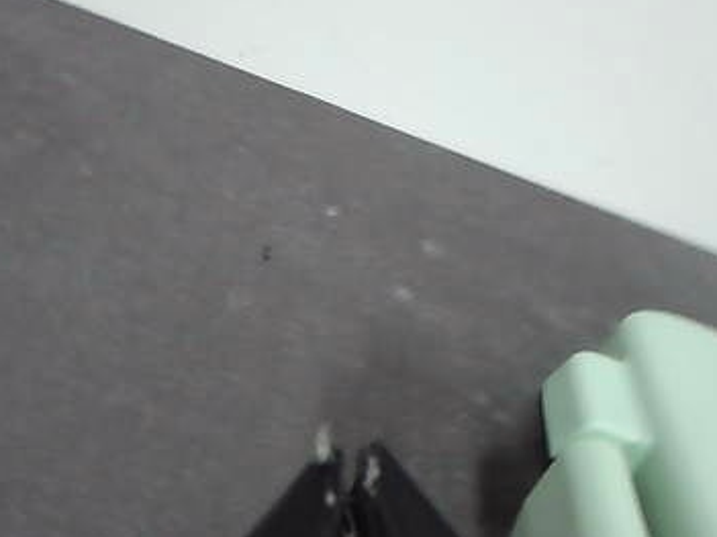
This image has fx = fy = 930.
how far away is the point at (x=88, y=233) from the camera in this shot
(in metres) 0.426 metres
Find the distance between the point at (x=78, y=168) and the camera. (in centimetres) 47.8 centimetres
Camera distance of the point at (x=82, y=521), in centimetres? 28.6 centimetres
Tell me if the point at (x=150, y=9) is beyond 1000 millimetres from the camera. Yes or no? No
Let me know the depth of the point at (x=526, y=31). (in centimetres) 68.6 centimetres
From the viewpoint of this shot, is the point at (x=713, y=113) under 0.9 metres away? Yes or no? Yes
